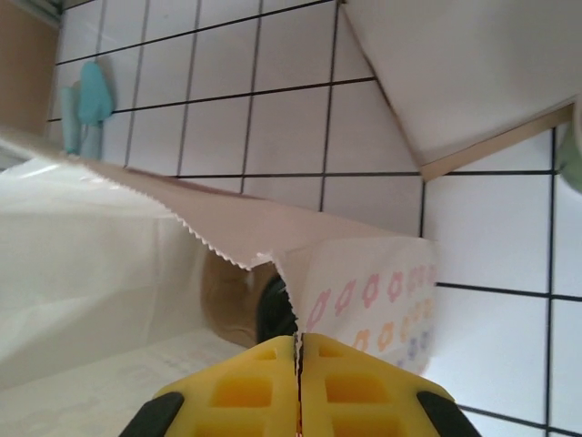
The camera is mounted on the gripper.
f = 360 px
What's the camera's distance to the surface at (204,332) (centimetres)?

38.5

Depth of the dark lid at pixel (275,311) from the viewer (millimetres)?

352

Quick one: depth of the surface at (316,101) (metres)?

0.390

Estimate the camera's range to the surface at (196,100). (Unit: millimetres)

465

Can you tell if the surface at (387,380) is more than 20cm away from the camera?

No.

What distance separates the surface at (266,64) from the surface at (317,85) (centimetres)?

7.5

